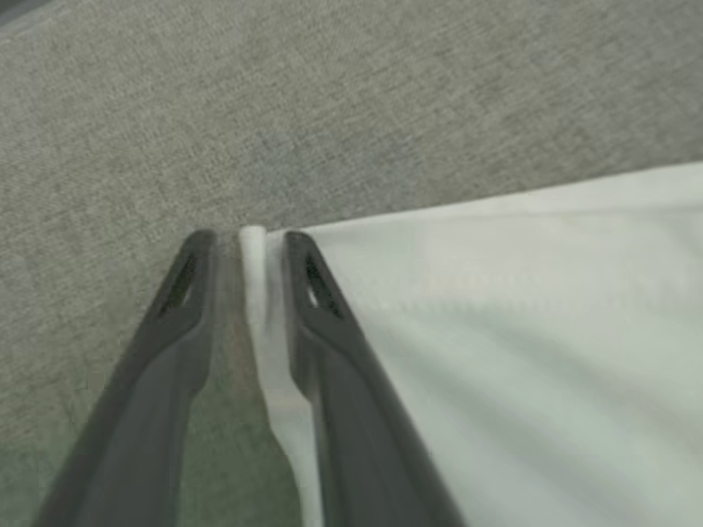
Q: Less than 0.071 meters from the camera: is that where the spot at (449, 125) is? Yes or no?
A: no
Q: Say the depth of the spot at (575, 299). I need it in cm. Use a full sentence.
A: The estimated depth of the spot at (575, 299) from the camera is 10.1 centimeters.
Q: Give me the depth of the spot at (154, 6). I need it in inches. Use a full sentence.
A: The estimated depth of the spot at (154, 6) from the camera is 4.1 inches.
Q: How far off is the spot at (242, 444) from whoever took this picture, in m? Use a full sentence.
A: The spot at (242, 444) lies at roughly 0.092 meters from the camera.
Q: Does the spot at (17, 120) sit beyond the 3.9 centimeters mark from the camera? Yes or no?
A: yes
